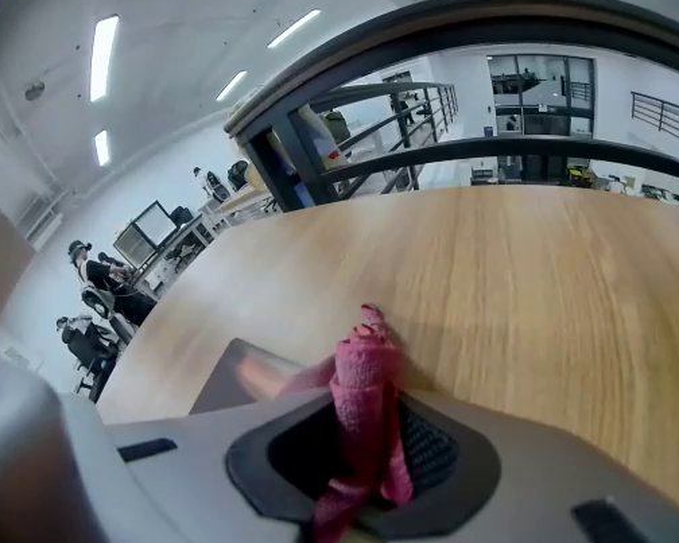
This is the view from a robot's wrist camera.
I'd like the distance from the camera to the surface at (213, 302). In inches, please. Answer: Estimated at 12.0 in.
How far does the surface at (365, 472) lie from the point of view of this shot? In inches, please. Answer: Depth: 2.8 in.
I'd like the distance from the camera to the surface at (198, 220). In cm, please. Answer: Its depth is about 232.1 cm.
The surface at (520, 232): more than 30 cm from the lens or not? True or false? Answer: false
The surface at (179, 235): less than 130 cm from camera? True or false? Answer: false
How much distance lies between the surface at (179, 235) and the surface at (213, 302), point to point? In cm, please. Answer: ~256.9 cm
